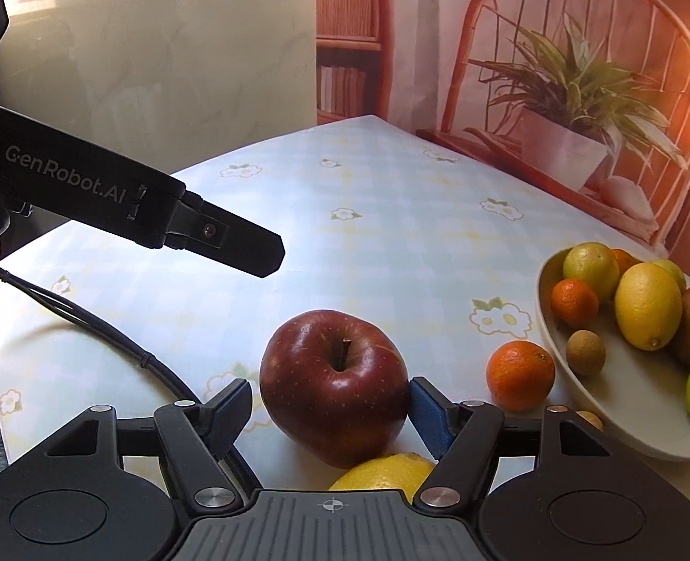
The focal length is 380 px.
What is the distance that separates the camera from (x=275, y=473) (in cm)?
15.9

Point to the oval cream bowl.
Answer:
[654, 445]

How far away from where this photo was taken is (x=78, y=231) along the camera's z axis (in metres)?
0.314

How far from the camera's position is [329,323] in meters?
0.139

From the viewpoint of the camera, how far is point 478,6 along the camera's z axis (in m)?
0.438

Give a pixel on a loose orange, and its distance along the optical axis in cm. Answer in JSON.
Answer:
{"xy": [521, 375], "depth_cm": 17.4}

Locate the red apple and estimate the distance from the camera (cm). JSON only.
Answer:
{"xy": [334, 386], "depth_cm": 12.1}

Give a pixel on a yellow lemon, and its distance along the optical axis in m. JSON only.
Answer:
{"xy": [382, 473], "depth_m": 0.118}

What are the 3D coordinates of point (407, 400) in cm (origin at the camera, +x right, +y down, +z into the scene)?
(2.2, 4.2, 12.9)

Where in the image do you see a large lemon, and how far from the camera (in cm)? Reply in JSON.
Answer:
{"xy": [648, 306], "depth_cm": 19.2}

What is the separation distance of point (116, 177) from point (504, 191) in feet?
1.317

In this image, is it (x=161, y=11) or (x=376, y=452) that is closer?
(x=376, y=452)

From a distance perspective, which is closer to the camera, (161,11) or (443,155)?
(443,155)

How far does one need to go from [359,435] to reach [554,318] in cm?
17.5

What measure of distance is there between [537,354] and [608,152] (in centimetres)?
41.1

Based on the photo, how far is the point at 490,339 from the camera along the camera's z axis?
22.9 cm

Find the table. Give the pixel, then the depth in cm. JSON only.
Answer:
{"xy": [372, 224], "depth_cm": 32.6}

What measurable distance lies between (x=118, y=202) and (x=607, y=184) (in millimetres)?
562

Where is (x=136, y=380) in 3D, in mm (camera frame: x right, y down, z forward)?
(-120, 57, 192)

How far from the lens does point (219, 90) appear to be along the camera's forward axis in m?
0.873

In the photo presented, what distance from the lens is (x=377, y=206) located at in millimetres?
351

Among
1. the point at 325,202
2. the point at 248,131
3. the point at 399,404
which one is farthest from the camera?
the point at 248,131

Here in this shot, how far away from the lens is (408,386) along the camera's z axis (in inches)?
5.21
